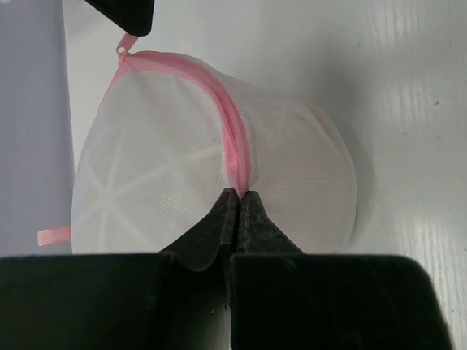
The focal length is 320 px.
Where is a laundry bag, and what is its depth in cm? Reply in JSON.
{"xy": [182, 132], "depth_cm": 17.4}
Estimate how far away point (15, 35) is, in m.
0.520
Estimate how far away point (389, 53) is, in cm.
25.8
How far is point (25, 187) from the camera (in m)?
0.512
